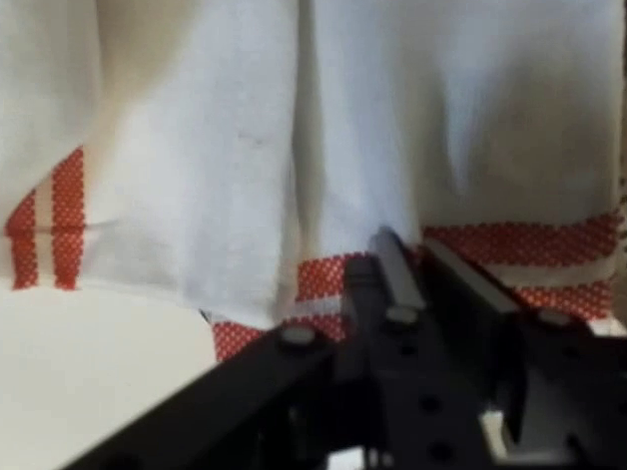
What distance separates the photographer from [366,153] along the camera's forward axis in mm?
177

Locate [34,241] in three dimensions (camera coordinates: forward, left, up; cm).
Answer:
(20.0, 7.8, -0.2)

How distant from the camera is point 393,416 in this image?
97mm

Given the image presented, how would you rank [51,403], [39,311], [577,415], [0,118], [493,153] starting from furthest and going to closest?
[51,403], [39,311], [493,153], [0,118], [577,415]

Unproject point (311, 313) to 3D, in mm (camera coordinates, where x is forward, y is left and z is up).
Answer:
(194, 1, -21)

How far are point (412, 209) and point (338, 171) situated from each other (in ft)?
0.066

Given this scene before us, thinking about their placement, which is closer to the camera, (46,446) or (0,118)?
(0,118)

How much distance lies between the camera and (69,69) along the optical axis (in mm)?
162

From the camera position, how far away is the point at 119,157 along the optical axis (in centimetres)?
19.3

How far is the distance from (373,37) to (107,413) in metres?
0.248

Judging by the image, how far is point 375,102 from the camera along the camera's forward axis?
0.174 m

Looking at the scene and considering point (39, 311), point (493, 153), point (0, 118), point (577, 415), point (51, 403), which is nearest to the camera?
point (577, 415)

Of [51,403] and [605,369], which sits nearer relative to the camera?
[605,369]

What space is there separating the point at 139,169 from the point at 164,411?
10.3 cm

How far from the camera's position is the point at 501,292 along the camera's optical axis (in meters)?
0.145

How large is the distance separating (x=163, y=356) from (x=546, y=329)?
229mm

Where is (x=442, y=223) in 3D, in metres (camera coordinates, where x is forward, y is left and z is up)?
(0.188, -0.033, 0.003)

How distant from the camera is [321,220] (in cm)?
18.7

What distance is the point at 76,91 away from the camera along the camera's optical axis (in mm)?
165

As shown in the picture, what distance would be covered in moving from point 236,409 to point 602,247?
11.9 cm

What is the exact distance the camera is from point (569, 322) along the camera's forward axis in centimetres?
13.3

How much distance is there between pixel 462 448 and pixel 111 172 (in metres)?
0.133
